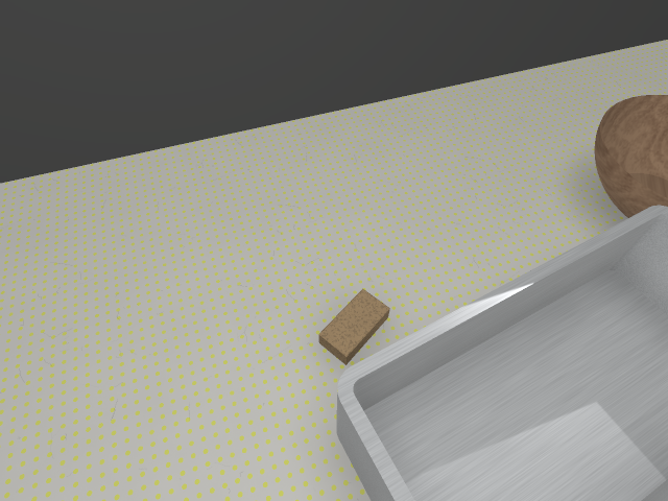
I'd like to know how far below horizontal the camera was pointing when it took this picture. Approx. 54 degrees.
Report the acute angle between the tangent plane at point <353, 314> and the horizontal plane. Approx. 0 degrees.
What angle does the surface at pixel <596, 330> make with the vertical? Approx. 90 degrees.
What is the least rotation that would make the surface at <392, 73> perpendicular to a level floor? Approx. 0 degrees.
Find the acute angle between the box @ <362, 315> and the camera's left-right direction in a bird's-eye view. Approx. 49 degrees.
